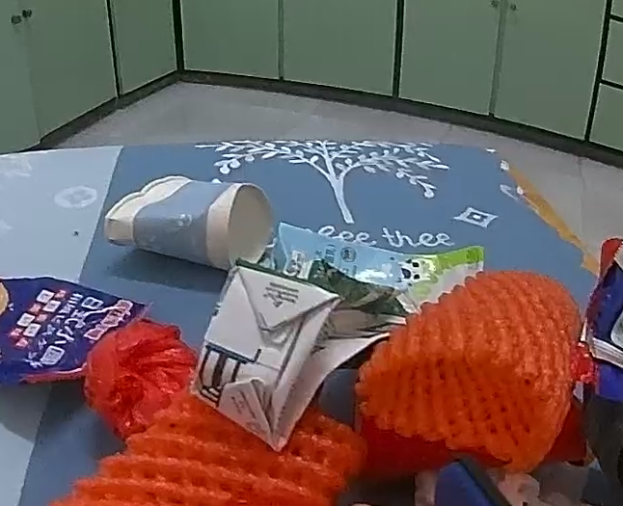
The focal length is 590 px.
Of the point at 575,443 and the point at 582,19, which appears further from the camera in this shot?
the point at 582,19

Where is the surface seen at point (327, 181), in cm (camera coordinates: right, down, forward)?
(1.3, -5.4, 44.8)

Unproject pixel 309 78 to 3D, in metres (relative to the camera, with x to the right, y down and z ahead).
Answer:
(0.007, -0.679, 2.253)

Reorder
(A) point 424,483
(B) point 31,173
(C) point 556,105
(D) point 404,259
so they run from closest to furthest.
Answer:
(A) point 424,483, (D) point 404,259, (B) point 31,173, (C) point 556,105

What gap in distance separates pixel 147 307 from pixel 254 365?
0.450 feet

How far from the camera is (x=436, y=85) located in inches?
81.53

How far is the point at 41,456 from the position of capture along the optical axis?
218mm

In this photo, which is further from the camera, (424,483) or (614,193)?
(614,193)

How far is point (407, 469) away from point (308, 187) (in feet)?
0.91

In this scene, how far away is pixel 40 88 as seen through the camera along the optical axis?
1683 mm

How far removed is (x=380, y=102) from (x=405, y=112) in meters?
0.10

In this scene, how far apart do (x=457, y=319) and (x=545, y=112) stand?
2.02 m

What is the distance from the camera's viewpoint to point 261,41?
2247mm

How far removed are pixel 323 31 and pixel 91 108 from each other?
90.1cm

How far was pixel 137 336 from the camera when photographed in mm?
228

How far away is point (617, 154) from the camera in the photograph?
190.9cm

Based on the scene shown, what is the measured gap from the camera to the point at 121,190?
1.382ft

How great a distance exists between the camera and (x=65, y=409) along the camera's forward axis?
0.24 meters

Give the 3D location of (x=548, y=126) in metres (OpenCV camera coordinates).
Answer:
(0.861, -0.455, 1.980)

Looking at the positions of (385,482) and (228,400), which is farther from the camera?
(385,482)

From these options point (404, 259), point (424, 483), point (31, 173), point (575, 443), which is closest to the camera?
point (575, 443)

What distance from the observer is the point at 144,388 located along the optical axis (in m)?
0.22

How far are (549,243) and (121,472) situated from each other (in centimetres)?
32.9
